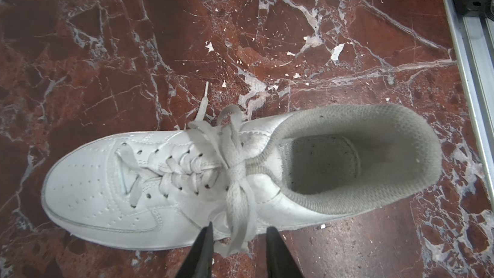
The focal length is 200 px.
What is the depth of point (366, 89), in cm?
24.2
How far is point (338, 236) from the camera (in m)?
0.20
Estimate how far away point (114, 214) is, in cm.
15.3
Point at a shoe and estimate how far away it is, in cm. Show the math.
Location: (131, 181)
Opposite edges: (58, 161), (428, 186)
Apparent size = √((428 - 58)² + (186 - 161)²) = 371 px
Physical size ≈ 25.9 cm
Distance = focal length · physical size / apparent size = 200 · 25.9 / 371 = 14.0 cm
